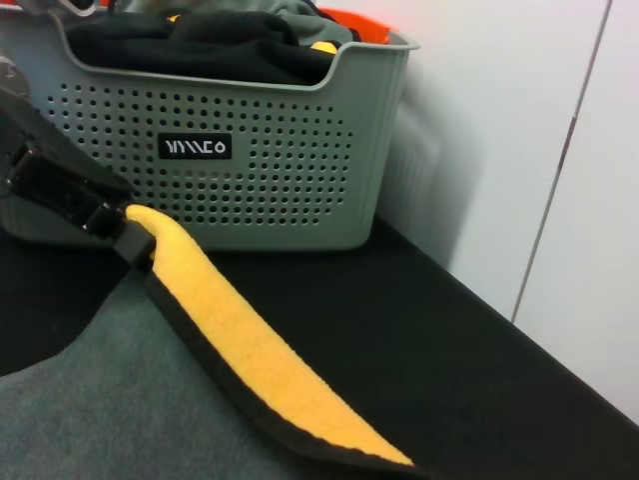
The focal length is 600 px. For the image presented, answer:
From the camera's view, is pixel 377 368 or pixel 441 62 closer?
pixel 377 368

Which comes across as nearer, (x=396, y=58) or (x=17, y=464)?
(x=17, y=464)

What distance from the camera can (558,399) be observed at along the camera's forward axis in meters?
0.42

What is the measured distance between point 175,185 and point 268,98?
0.11 meters

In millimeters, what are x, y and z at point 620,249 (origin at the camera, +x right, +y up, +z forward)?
(210, -5, 437)

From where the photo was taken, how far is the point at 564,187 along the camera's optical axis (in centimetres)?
47.6

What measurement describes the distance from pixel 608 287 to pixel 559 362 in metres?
0.07

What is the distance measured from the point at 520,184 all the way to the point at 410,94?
0.18m

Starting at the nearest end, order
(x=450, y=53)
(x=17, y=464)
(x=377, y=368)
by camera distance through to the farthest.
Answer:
1. (x=17, y=464)
2. (x=377, y=368)
3. (x=450, y=53)

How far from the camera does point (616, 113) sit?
42.8 cm

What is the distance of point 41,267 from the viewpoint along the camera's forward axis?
0.47 m

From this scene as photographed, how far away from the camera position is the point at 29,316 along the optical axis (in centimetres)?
41.4

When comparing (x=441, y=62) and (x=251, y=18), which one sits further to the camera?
(x=441, y=62)

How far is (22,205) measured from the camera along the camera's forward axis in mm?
494

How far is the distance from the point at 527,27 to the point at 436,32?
0.379ft

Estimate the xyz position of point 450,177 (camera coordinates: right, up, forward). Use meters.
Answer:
(0.124, 0.065, 0.606)

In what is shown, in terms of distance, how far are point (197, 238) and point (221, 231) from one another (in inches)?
0.84

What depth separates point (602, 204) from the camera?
44.6cm

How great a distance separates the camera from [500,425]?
388mm

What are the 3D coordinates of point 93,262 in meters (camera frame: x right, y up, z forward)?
(-0.188, -0.016, 0.492)

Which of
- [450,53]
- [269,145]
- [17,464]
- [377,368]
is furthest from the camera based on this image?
[450,53]

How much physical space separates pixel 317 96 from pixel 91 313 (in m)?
0.23

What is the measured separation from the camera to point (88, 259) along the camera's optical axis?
0.49 metres
